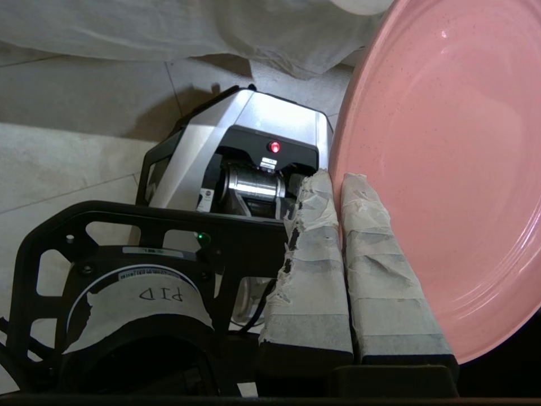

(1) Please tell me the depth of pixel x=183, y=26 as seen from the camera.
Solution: 702mm
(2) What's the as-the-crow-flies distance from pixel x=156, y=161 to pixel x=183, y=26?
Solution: 318mm
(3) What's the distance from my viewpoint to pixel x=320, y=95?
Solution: 1221mm
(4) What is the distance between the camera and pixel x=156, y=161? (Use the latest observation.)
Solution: 893mm
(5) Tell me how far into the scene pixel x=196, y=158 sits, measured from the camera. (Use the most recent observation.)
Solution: 902mm
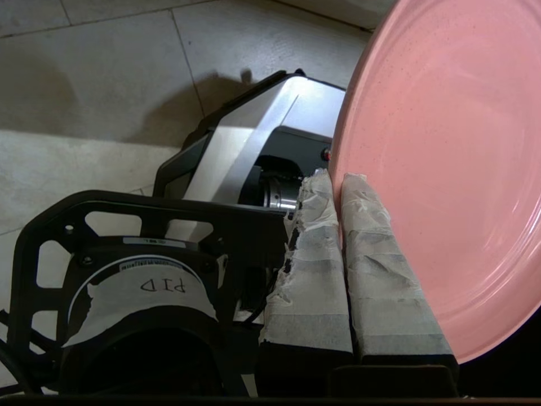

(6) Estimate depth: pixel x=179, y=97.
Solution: 806mm
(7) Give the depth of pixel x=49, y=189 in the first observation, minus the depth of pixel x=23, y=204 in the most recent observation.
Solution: 266mm
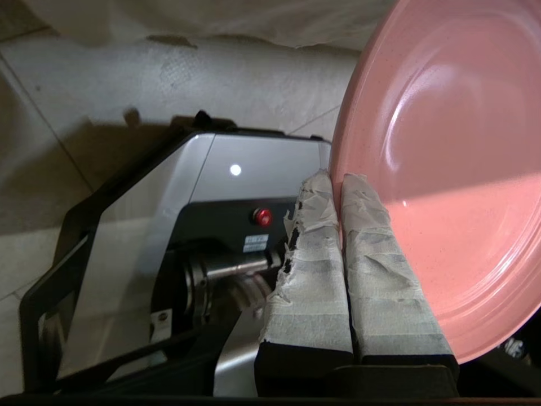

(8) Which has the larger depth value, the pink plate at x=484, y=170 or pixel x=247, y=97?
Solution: pixel x=247, y=97
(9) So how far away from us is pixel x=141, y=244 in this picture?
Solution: 473mm
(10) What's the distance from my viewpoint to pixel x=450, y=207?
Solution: 189mm
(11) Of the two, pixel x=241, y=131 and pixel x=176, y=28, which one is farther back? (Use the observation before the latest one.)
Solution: pixel x=176, y=28
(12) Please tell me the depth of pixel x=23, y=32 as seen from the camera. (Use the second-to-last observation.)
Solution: 681mm
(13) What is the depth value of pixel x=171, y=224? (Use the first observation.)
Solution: 271mm
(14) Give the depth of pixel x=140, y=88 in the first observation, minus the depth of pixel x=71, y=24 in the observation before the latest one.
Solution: 337mm
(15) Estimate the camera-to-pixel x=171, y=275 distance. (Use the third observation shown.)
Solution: 556mm
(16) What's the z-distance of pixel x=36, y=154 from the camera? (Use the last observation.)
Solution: 597mm
